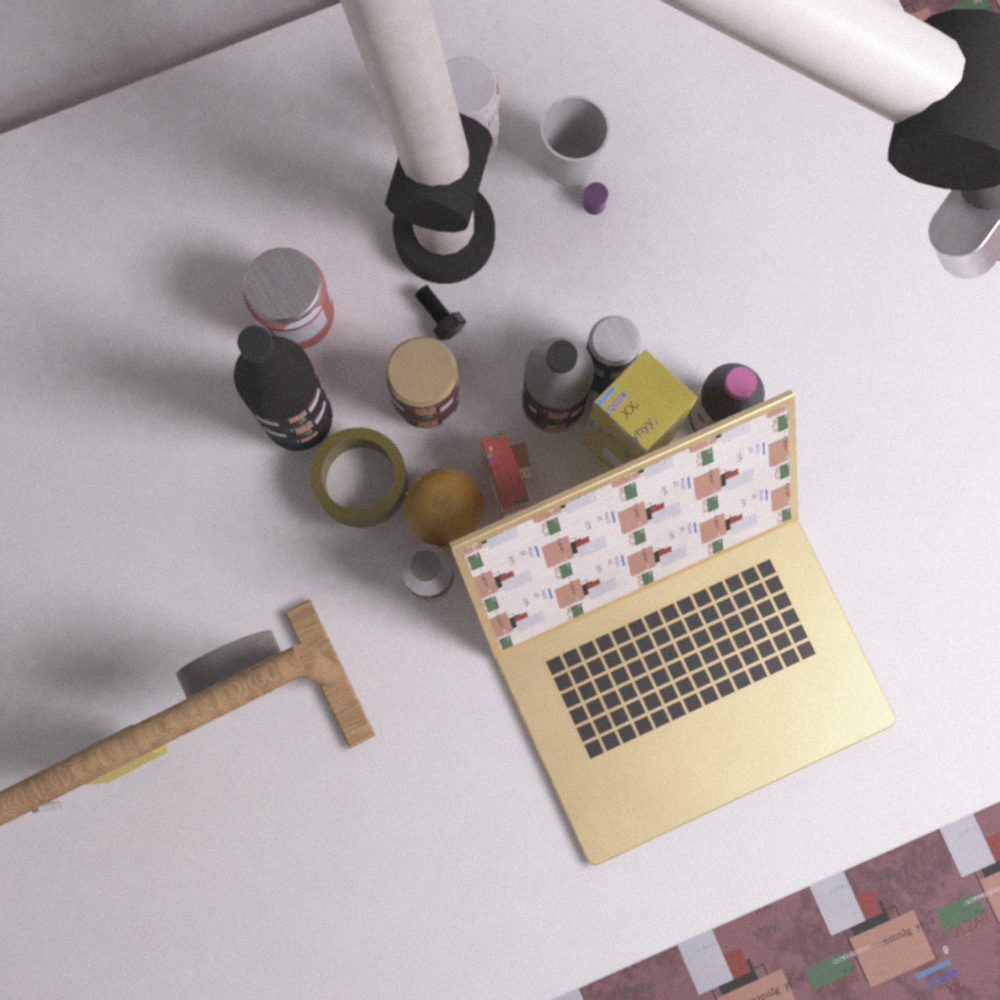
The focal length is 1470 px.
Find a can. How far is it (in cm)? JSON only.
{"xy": [423, 382], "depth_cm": 148.9}
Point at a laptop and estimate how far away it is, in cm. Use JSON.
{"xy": [672, 632], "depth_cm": 154.6}
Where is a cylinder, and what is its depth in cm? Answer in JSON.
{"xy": [595, 198], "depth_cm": 160.6}
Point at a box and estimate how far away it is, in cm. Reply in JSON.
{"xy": [637, 413], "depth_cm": 139.5}
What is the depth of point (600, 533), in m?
1.439
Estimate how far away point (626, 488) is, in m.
1.398
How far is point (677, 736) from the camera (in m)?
1.529
